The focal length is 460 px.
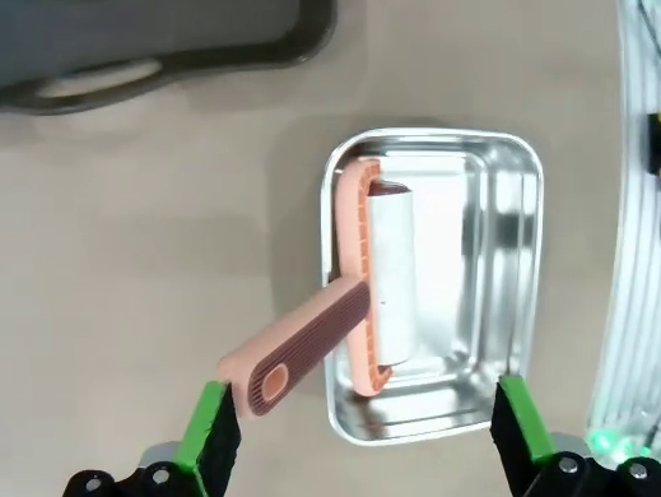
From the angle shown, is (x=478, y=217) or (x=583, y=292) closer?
(x=478, y=217)

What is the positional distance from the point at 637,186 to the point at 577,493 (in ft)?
1.774

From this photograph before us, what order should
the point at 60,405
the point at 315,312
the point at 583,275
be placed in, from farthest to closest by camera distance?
the point at 583,275 > the point at 60,405 > the point at 315,312

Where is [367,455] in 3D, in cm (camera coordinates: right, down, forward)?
(2.7, 15.8, 33.0)

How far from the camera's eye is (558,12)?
28.1cm

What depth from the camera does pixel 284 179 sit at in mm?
280

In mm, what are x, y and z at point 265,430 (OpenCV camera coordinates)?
(-48, 129, 312)

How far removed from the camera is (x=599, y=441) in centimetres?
54.7

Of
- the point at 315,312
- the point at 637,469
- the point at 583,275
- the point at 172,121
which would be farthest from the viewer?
the point at 583,275

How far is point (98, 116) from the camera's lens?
255mm

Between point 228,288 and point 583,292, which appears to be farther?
point 583,292

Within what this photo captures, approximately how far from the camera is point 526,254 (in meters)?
0.260

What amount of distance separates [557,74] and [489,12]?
0.067 metres

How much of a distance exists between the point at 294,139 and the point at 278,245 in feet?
0.217

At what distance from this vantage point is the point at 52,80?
0.241 m

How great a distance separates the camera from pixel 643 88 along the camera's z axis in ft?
1.511

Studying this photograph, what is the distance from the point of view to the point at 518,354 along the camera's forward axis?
26.8 centimetres

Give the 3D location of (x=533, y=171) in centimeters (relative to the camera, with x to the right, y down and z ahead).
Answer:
(11.5, -4.5, 24.3)

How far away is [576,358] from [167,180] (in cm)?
34.1

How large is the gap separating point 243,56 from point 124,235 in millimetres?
131

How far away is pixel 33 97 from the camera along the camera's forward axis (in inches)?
8.70

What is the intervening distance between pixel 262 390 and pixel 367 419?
139mm

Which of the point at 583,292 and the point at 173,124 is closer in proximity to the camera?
the point at 173,124
